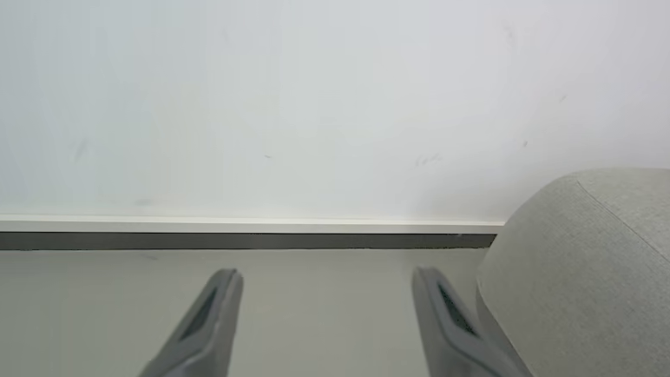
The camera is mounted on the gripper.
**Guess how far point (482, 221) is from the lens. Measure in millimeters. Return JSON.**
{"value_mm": 916}

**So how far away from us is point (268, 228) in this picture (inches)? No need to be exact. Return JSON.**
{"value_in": 30}

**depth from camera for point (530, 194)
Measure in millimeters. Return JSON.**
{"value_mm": 901}

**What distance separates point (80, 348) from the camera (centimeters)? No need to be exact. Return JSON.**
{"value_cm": 55}

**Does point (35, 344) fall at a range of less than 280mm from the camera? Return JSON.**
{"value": false}

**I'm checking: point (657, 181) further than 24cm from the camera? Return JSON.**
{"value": true}

